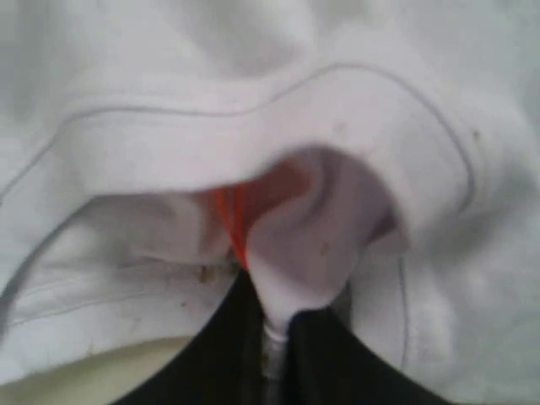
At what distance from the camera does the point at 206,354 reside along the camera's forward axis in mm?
73

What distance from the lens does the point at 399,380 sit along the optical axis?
0.211ft

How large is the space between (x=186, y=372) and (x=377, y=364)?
0.103 ft

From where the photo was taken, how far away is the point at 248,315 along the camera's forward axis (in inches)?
3.43

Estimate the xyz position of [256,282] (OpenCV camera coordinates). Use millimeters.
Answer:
(-3, 24, 102)

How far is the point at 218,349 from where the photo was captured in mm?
74

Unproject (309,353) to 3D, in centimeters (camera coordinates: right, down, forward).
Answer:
(0.7, 3.0, 7.3)

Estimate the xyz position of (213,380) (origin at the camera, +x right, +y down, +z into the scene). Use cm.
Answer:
(-0.8, 3.0, 6.4)

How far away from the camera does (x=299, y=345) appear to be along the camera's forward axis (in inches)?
3.01

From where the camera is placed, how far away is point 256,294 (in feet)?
0.315

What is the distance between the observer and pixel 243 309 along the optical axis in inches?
3.52

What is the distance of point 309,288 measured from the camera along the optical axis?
0.100 metres

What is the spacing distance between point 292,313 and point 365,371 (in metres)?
0.024

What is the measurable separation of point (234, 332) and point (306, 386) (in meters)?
0.022

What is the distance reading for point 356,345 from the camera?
76mm
